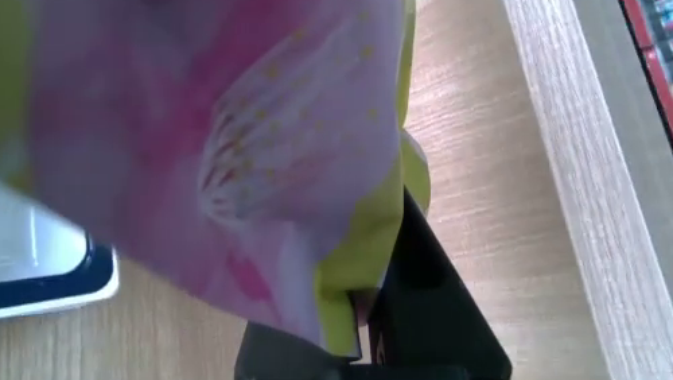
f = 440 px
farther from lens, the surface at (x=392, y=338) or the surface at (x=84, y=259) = surface at (x=84, y=259)
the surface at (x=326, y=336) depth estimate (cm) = 8
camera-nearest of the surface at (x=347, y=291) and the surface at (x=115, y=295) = surface at (x=347, y=291)
